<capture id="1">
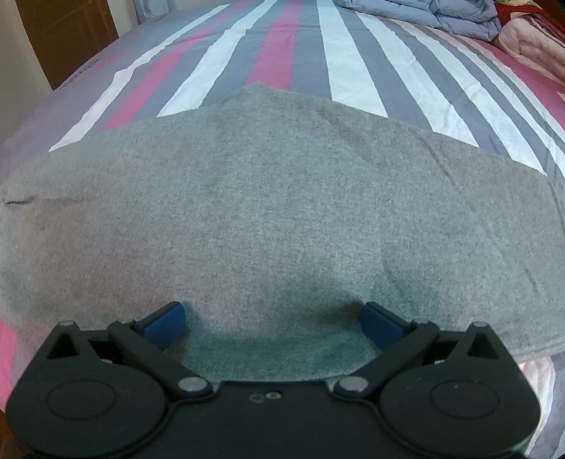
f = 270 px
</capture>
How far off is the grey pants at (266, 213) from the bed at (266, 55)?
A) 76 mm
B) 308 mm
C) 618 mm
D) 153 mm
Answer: B
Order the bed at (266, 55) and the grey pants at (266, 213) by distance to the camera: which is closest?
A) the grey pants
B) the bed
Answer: A
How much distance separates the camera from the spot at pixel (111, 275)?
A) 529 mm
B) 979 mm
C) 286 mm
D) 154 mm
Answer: D
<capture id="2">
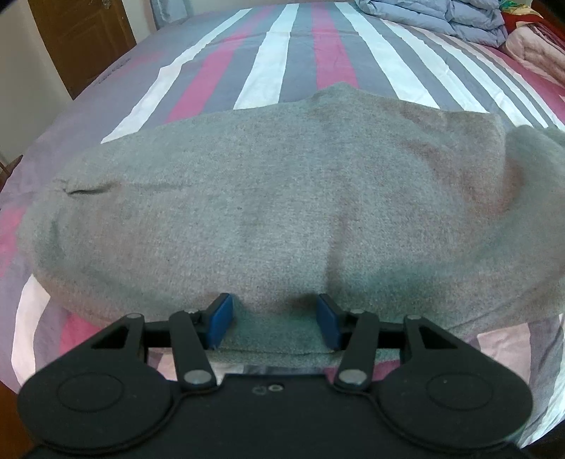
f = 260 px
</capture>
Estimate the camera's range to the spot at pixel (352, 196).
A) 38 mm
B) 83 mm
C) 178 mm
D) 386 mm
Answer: C
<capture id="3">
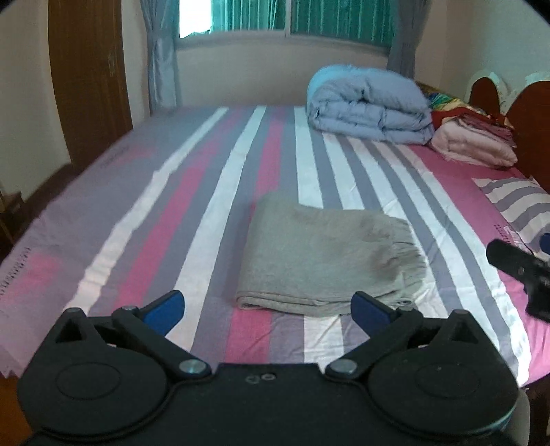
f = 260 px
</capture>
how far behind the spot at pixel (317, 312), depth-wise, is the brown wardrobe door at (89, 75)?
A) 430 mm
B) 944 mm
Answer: B
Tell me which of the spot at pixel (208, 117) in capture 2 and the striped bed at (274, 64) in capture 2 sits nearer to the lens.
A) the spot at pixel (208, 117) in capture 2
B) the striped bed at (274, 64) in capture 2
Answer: A
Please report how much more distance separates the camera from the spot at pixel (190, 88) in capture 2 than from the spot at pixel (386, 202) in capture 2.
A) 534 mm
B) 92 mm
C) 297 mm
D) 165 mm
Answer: D
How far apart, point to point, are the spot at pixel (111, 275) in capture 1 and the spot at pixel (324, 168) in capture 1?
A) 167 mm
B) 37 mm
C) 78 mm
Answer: A
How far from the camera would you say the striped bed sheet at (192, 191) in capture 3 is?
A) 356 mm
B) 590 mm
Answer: B
